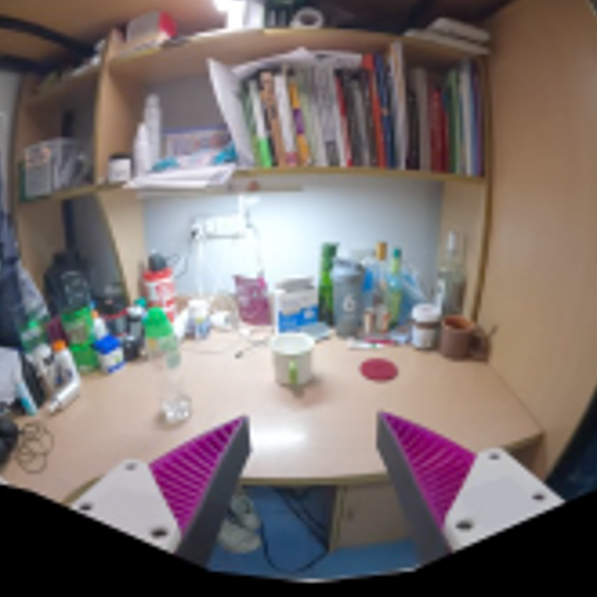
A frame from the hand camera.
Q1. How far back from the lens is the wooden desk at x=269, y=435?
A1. approx. 54.4 cm

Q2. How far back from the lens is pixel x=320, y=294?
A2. approx. 95.1 cm

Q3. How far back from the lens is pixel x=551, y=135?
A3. approx. 39.9 cm

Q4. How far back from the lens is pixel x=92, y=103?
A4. approx. 78.6 cm

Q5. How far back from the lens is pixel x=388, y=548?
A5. approx. 88.3 cm

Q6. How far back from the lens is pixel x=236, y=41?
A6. approx. 54.8 cm

